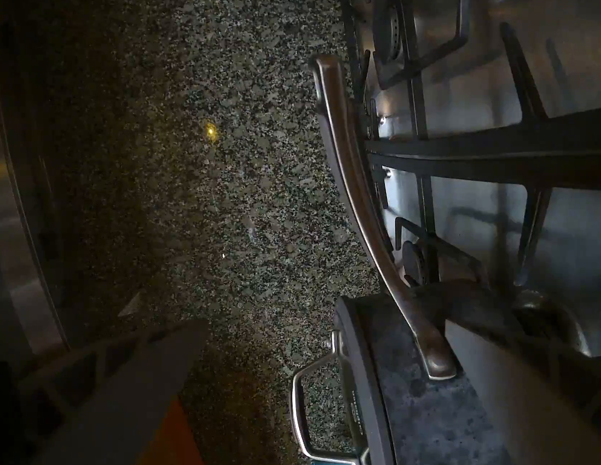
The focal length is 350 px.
Query: Estimate the true distance between the spot at pixel column 303, row 116 and the spot at pixel column 396, row 143. Report lengths in mm.
Result: 252
Query: For the log: distance between the spot at pixel column 191, row 420 and the spot at pixel column 64, row 215? Report lengths in mm.
Result: 479
Query: How far from the camera would you say the spot at pixel column 396, row 143 is? Report lengths in mm.
Result: 387
Query: Camera distance of the spot at pixel column 303, row 116? Report lengths in mm.
Result: 595
Query: The spot at pixel column 205, row 205 from the spot at pixel column 539, row 118, distance? Report lengths in mm.
Result: 547
Query: Camera distance of the spot at pixel column 539, row 118? Report lengths in mm.
Result: 152
